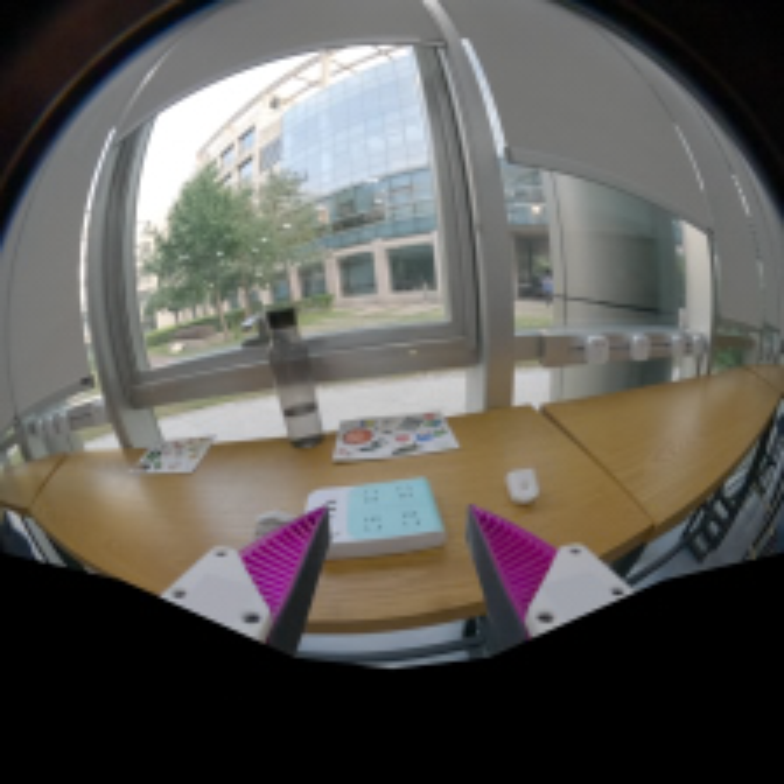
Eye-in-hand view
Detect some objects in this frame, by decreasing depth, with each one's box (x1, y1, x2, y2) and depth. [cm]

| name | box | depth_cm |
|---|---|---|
| green tree | [144, 164, 248, 340] | 56.1 |
| sticker sheet | [332, 413, 458, 462] | 55.7 |
| sticker sheet | [133, 438, 214, 472] | 52.6 |
| transparent grey water bottle | [266, 308, 322, 448] | 48.6 |
| white and blue power strip | [304, 476, 444, 560] | 32.3 |

